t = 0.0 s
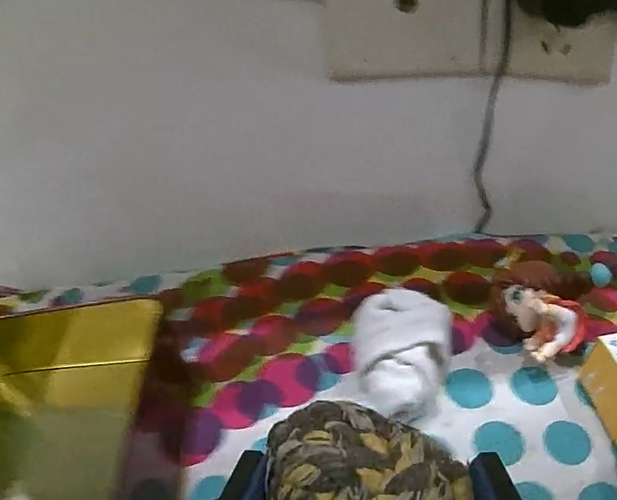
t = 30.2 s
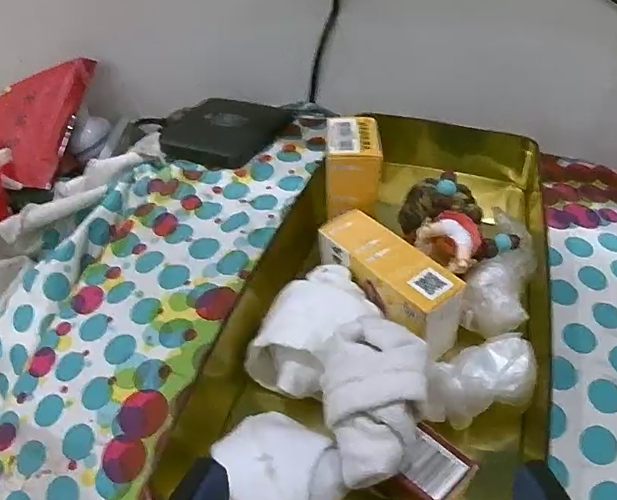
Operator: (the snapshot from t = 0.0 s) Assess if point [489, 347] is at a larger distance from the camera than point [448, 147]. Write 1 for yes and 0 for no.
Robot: 0
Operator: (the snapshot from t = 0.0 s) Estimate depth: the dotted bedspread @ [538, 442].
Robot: 184mm
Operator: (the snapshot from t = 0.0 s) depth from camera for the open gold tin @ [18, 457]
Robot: 210mm
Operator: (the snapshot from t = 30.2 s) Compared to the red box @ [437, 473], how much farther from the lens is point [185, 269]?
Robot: 166mm
